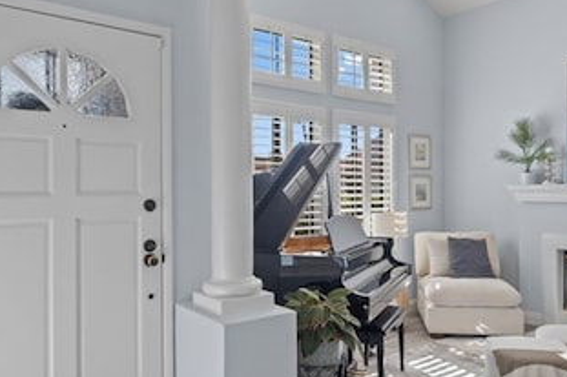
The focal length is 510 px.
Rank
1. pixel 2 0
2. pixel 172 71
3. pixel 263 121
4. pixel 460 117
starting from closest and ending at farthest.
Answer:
1. pixel 2 0
2. pixel 172 71
3. pixel 263 121
4. pixel 460 117

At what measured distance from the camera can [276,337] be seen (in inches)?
99.0

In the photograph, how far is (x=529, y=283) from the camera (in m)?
5.20

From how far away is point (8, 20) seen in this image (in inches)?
94.4

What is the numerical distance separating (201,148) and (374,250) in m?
1.66

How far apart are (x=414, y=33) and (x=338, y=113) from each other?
5.29ft

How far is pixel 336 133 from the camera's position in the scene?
16.5ft

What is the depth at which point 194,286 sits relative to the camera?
9.44 ft

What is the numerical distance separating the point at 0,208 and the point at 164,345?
3.53 ft

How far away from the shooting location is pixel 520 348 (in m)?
2.88

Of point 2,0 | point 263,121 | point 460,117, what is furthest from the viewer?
point 460,117

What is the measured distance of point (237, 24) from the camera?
105 inches

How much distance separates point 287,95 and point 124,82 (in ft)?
7.24

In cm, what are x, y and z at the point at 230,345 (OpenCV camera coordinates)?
(-25, 74, 236)

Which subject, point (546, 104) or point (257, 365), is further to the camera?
point (546, 104)

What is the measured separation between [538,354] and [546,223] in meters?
2.59

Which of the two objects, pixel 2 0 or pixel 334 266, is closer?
pixel 2 0

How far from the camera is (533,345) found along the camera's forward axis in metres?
2.96

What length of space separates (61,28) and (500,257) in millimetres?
4843

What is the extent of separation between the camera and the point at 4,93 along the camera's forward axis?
2.39 m

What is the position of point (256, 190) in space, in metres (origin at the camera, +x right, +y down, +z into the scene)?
(-0.17, 0.02, 3.14)

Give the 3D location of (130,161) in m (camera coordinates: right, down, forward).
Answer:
(-0.80, -0.14, 2.70)

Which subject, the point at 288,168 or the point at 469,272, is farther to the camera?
the point at 469,272
